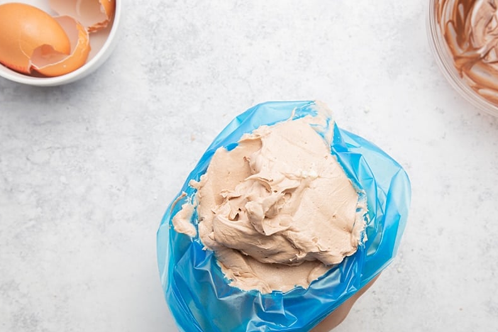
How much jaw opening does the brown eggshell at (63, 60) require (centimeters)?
Approximately 4.4cm.

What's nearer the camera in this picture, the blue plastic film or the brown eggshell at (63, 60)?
The blue plastic film.

